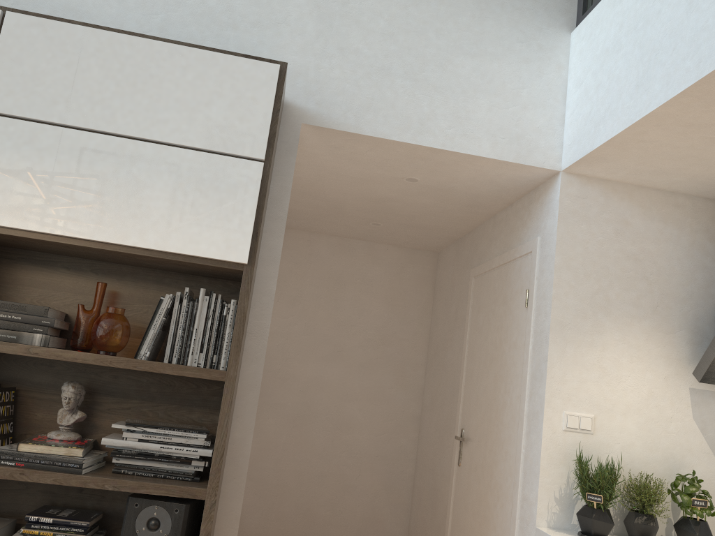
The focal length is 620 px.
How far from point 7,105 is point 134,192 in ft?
1.75

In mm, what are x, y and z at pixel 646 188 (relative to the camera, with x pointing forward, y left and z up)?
(2891, -1348, 370)

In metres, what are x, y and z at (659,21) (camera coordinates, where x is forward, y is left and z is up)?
(2.22, -1.08, 0.89)

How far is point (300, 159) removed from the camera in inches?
123

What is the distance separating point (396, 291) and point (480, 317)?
1168 mm

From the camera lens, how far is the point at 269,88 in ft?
7.61

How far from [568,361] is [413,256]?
2.17m

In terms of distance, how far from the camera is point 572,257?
9.11 ft

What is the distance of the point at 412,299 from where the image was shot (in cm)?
469

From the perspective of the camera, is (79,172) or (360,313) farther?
(360,313)

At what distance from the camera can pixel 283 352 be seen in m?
4.48

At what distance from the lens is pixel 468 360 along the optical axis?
3.70 m

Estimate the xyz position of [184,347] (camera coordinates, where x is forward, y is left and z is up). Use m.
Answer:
(2.24, 0.62, -0.29)

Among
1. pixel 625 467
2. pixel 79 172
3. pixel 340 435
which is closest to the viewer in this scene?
pixel 79 172

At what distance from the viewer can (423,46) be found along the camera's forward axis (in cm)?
283

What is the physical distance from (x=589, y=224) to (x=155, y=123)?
1905 millimetres

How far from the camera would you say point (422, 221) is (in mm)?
3971

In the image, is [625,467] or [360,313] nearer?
[625,467]

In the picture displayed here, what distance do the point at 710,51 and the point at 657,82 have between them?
0.86 ft

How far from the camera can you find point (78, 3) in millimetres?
2614

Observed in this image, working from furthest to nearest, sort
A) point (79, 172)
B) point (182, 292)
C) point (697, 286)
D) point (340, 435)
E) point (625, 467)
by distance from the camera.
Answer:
point (340, 435) → point (697, 286) → point (625, 467) → point (182, 292) → point (79, 172)

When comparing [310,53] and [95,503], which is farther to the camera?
[310,53]

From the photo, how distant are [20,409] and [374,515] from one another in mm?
2780
